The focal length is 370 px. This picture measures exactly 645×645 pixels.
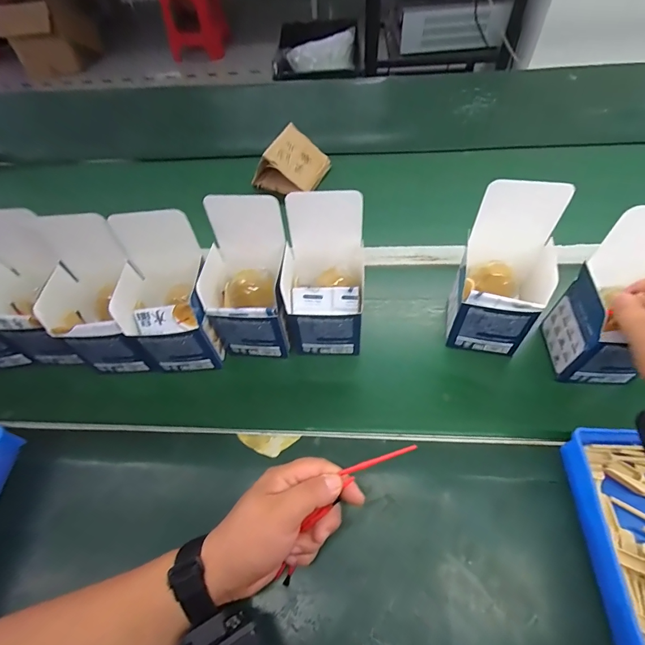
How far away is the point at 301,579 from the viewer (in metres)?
0.339

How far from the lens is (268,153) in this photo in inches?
24.50

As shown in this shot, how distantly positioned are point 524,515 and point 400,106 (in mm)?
782

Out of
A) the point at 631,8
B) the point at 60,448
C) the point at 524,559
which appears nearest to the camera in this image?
the point at 524,559

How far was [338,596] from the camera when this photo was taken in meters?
0.331

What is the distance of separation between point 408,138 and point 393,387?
0.545m

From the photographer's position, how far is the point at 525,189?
1.204 feet

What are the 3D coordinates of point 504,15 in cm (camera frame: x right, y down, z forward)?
(81.7, -137.8, 164.9)

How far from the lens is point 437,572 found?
0.336 m

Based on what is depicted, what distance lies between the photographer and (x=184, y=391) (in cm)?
47.6

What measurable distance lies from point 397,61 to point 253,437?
6.780 feet

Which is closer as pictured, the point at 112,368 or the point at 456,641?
the point at 456,641

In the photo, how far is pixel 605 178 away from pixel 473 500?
2.312 ft

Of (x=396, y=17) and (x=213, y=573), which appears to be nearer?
(x=213, y=573)

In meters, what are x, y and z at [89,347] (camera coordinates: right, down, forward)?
(-0.267, 0.028, 0.420)

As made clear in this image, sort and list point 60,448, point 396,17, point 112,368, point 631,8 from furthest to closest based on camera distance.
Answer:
point 396,17 → point 631,8 → point 112,368 → point 60,448

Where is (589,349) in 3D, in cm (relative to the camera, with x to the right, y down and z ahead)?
(27.1, 2.7, 37.2)

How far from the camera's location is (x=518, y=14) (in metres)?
1.637

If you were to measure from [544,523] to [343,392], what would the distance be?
9.87 inches

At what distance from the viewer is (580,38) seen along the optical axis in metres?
1.601

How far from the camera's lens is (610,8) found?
4.989ft

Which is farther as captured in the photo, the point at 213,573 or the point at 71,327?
the point at 71,327

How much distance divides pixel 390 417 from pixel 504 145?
2.039 feet
